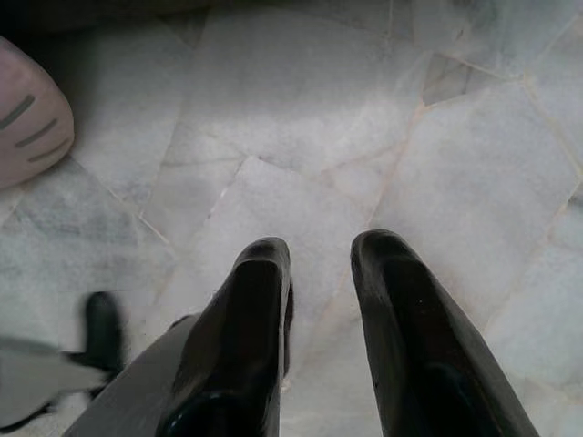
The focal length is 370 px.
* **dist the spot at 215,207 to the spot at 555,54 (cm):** 65
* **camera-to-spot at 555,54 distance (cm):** 63
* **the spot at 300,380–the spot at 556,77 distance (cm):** 68
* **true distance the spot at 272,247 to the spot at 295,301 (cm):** 56
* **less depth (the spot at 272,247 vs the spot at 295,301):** spot at 272,247
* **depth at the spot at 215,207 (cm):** 64
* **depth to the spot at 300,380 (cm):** 62
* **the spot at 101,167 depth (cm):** 66
